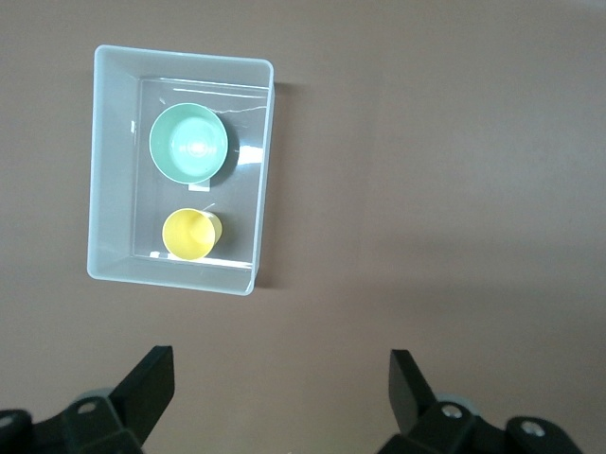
What's the left-right and up-down distance between where the gripper is pointing and the cup?
0.172 m left / 0.018 m up

What's the range from the camera to the cup?
0.574 m

